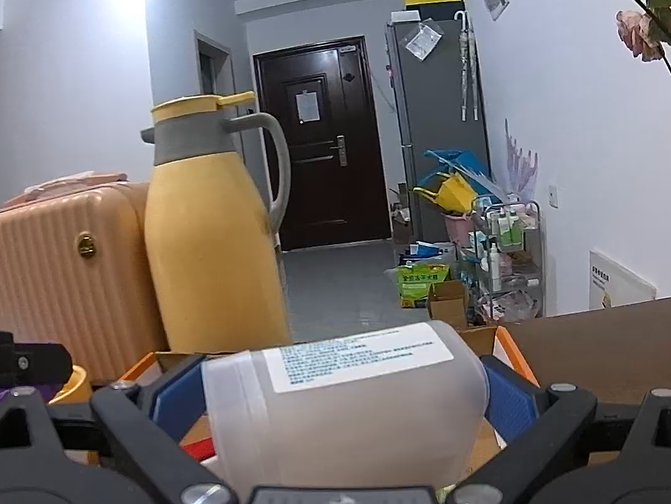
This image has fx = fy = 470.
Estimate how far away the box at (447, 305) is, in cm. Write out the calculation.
Physical span ~ 18.8 cm
Edges: (427, 304), (467, 306)
Apparent span = sqrt((467 - 427)**2 + (306 - 304)**2) = 40 px
Distance = focal length * physical span / apparent span = 470 * 18.8 / 40 = 220.9 cm
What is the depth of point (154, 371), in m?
0.41
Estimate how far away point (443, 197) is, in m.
2.62
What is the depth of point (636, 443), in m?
0.06
